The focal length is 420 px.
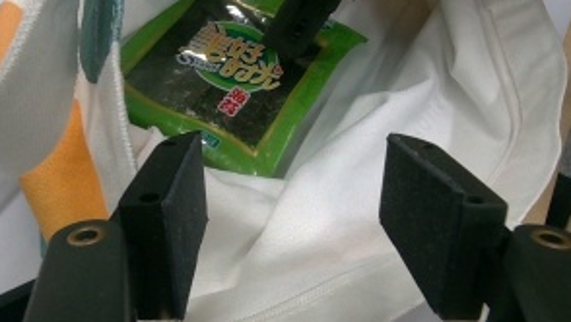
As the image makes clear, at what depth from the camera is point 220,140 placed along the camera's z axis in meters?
0.21

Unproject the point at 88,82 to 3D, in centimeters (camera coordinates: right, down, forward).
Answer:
(-5.7, -2.3, 12.1)

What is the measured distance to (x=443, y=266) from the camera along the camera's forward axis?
8.5 centimetres

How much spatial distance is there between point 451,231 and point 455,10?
0.20 meters

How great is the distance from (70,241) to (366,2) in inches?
11.14

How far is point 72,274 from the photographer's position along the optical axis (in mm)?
64

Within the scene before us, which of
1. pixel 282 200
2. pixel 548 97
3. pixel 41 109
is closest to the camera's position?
pixel 41 109

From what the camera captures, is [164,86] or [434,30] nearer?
[164,86]

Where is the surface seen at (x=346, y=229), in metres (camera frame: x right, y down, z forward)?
(0.026, 0.029, 0.179)

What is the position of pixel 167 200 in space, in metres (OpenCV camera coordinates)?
(-0.023, 0.008, 0.080)

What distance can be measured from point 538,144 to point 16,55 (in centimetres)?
21.1

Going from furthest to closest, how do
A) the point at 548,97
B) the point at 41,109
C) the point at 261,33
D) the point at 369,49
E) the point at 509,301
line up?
the point at 369,49 → the point at 261,33 → the point at 548,97 → the point at 41,109 → the point at 509,301

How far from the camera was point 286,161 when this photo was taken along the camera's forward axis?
22.8cm

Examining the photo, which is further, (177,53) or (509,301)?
(177,53)

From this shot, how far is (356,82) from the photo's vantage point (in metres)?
0.27

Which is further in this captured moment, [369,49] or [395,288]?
[369,49]

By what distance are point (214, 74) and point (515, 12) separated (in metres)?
0.17

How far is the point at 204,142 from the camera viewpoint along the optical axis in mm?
210

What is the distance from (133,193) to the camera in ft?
0.27

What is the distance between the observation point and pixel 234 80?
23.6 centimetres

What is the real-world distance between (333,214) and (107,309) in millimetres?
130

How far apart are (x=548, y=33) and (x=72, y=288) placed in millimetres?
250

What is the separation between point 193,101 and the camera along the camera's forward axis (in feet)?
0.73
